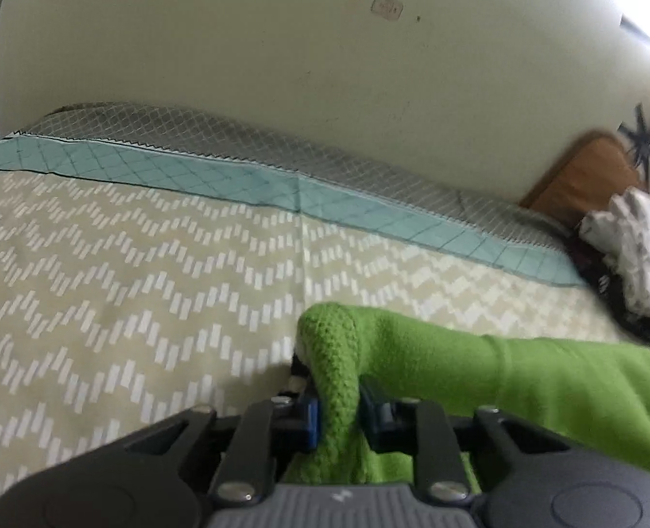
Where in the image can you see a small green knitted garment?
[478, 379]

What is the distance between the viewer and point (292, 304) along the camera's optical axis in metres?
0.217

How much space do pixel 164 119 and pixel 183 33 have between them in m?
0.107

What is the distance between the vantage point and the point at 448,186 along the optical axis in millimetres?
471

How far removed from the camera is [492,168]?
1.497 feet

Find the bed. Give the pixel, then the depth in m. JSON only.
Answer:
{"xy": [116, 282], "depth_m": 0.184}

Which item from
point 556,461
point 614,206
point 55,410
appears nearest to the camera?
point 556,461

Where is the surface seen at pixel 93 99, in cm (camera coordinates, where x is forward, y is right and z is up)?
(35.1, -29.8, 21.9)

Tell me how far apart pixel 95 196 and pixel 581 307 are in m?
0.518

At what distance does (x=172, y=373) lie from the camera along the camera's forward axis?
15.6 centimetres

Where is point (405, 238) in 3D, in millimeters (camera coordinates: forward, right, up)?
(328, 75, 25)

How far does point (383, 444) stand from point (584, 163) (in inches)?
21.40

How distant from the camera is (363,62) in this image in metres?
0.366

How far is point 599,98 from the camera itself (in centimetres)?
37.0

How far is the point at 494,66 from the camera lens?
361 millimetres

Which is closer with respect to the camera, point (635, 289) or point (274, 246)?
point (274, 246)

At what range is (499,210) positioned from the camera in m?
0.469

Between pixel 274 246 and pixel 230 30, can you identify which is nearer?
pixel 274 246

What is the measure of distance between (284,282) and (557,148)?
46.2 centimetres
